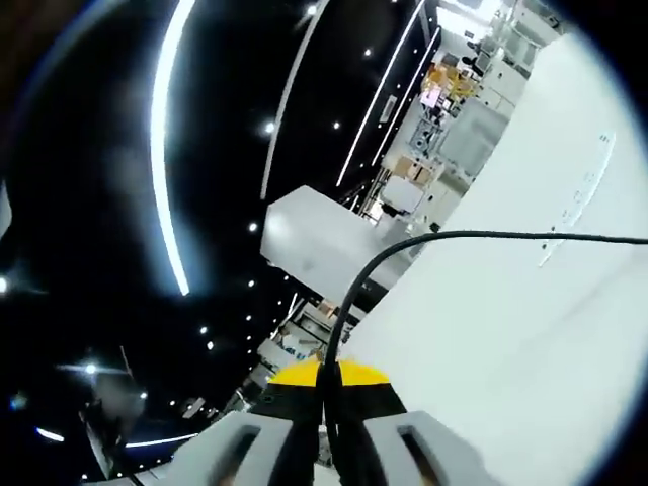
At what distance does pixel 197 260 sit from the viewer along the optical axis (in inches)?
105.14

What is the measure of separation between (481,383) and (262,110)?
293.2 cm

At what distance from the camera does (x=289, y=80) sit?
1.774 m

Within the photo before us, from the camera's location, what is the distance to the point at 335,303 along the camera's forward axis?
3.302 m

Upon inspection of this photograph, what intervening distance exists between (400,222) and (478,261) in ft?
6.495

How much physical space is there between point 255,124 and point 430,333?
9.090ft

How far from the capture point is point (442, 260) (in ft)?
1.995

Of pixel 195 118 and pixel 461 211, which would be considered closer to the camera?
pixel 461 211

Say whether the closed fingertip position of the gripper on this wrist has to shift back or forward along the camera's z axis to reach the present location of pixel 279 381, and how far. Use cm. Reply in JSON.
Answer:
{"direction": "back", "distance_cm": 4.4}

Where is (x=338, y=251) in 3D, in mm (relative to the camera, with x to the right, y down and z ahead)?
(150, -78, 2781)

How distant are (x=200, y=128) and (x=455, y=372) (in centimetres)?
247.8

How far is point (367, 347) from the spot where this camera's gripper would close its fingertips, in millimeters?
797

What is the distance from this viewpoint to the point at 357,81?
3058mm

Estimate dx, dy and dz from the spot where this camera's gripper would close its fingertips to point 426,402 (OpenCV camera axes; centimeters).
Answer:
(15.2, 18.3, 13.7)

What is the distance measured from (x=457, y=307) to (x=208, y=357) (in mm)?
4743

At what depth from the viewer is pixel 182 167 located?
1.705 meters

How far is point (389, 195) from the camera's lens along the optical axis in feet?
6.997

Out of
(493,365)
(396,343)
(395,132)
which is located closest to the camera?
(493,365)

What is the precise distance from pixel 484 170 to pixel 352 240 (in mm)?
2404

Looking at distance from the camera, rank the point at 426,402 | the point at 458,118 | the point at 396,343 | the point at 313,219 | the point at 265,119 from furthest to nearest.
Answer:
1. the point at 313,219
2. the point at 265,119
3. the point at 458,118
4. the point at 396,343
5. the point at 426,402

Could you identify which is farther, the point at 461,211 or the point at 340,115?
the point at 340,115

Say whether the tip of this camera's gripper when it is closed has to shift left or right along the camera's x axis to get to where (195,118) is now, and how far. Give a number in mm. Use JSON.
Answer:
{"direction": "left", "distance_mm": 1282}

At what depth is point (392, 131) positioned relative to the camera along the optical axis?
436.7 centimetres

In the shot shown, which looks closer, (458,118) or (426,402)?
(426,402)

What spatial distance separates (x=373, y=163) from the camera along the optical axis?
196.21 inches

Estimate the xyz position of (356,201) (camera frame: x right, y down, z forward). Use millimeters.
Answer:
(655, -1226, 4580)

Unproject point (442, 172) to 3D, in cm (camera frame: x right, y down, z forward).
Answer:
(117.5, -86.4, 182.3)
